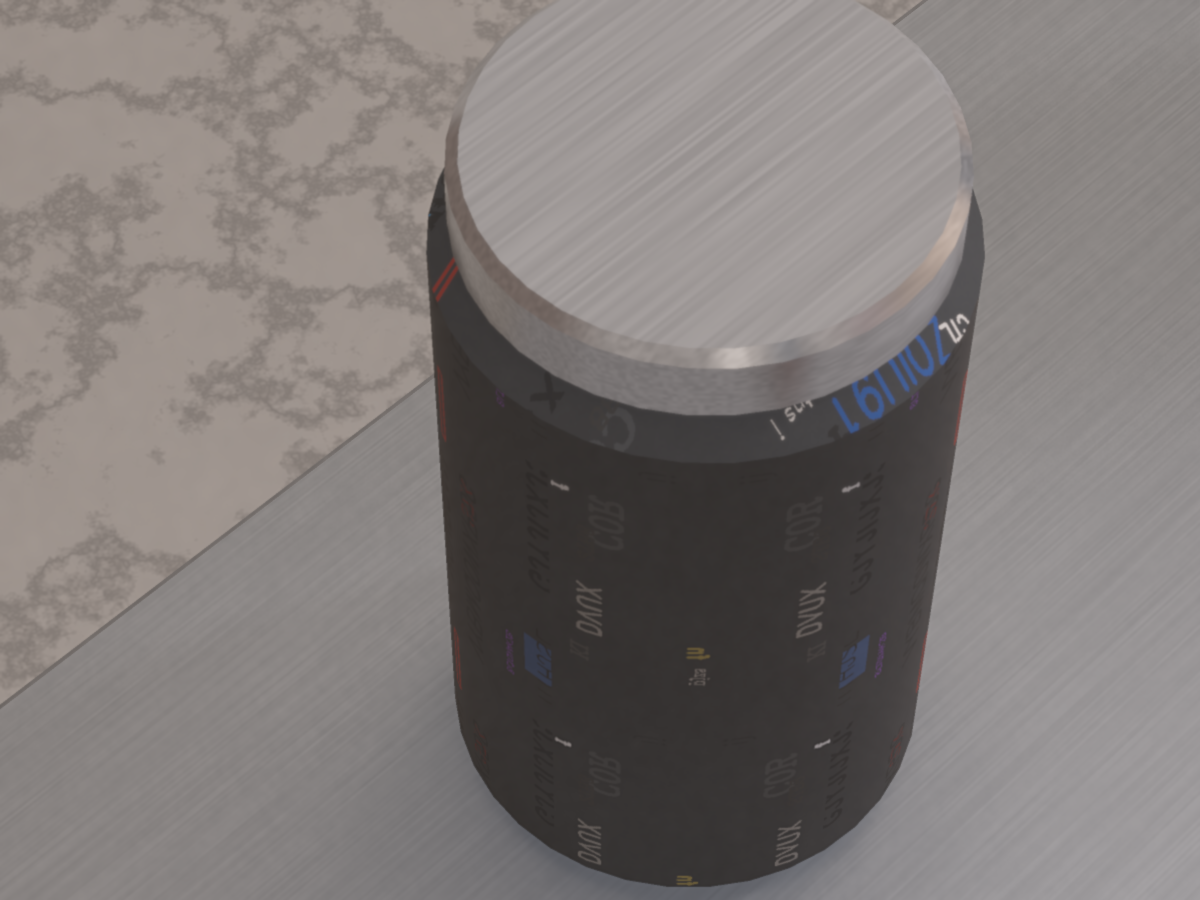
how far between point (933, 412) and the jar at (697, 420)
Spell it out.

four centimetres

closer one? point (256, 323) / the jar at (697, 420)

the jar at (697, 420)

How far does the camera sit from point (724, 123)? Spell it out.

forty-eight centimetres

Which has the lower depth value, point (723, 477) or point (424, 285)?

point (723, 477)

